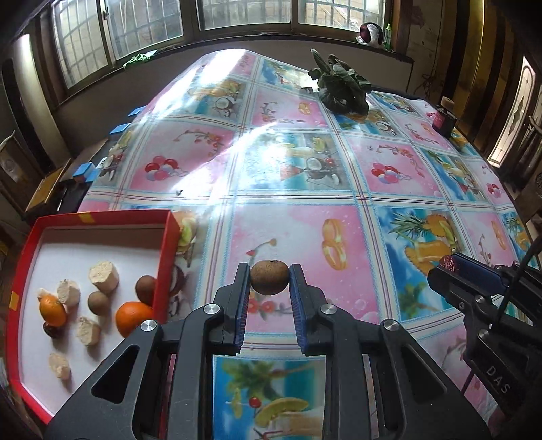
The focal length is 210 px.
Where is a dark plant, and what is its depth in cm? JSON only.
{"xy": [343, 89], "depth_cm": 33.0}
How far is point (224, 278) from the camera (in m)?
0.169
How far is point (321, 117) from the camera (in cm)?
33.2
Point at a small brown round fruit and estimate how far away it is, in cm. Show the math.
Pixel: (270, 275)
Edge pixels: (269, 260), (269, 295)
Span in the image = 295 − 260 = 35 px
Actual span ≈ 2.0 cm
Depth = focal length × actual span ÷ span in the image = 210 × 2.0 ÷ 35 = 12.0 cm
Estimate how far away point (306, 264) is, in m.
0.174
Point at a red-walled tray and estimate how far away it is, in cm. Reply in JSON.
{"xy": [119, 240], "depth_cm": 18.1}
